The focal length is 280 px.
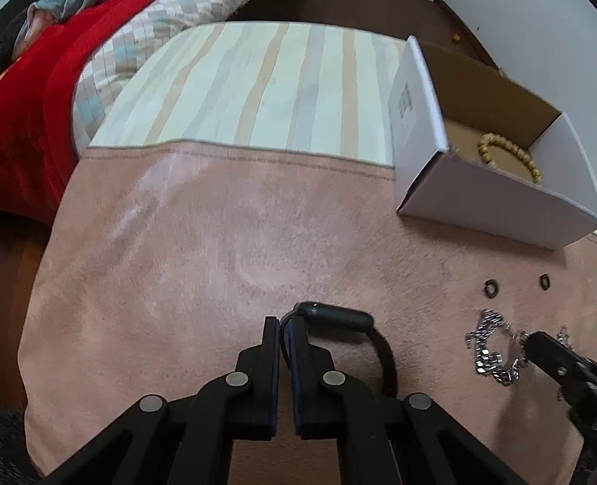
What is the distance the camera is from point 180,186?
0.590ft

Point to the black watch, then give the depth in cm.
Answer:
[343,320], 14.0 cm

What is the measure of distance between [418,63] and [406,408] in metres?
0.183

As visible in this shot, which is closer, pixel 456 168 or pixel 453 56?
pixel 456 168

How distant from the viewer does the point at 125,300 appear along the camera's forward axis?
15.1 centimetres

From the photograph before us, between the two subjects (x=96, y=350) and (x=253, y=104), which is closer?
(x=96, y=350)

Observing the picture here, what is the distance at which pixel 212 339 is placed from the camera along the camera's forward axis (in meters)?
0.147

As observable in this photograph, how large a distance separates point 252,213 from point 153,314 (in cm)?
9.0

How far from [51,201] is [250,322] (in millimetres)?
415

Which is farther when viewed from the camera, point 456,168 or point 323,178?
point 323,178

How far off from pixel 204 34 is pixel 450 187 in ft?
1.068

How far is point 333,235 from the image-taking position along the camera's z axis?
0.172 metres

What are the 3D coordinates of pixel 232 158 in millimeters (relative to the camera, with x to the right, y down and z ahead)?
(-47, -60, 189)

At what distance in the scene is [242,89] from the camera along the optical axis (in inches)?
8.50

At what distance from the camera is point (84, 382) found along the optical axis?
129mm

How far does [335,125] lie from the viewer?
20.3 cm

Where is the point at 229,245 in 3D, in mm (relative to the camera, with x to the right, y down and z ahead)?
(-42, 2, 167)

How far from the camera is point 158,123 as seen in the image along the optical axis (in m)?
0.201
